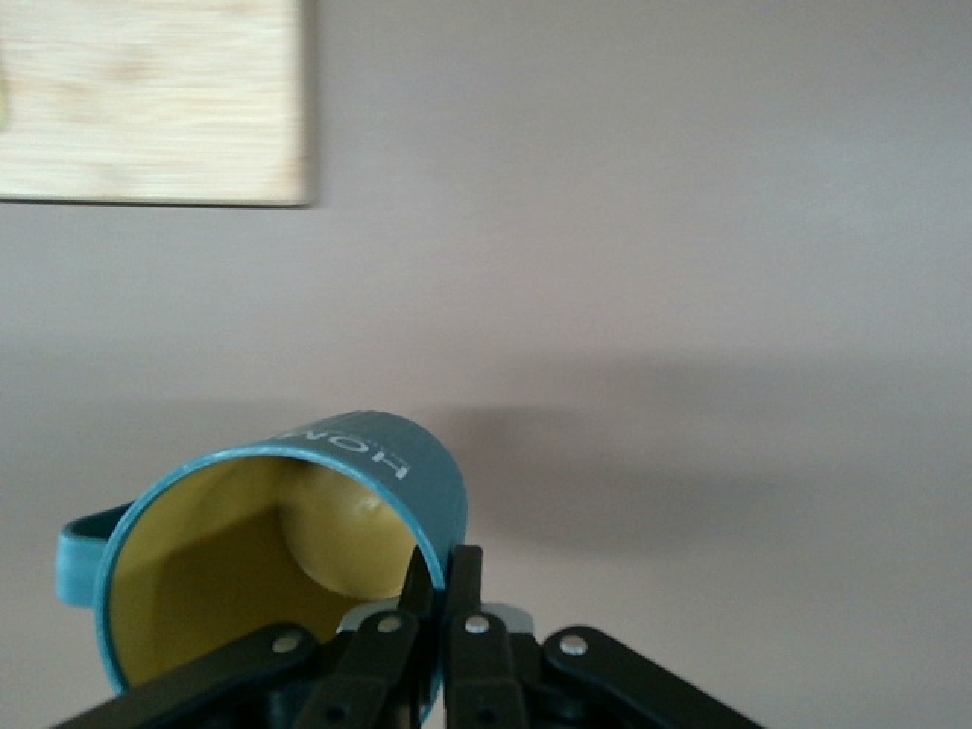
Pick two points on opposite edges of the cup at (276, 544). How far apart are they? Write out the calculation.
Real size ~ 11.0 cm
Endpoints: (77, 604), (461, 489)
Size in pixels = sqrt((461 - 77)**2 + (604 - 489)**2) = 401 px
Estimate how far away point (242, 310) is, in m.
0.32
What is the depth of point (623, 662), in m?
0.10
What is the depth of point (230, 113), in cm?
30.6
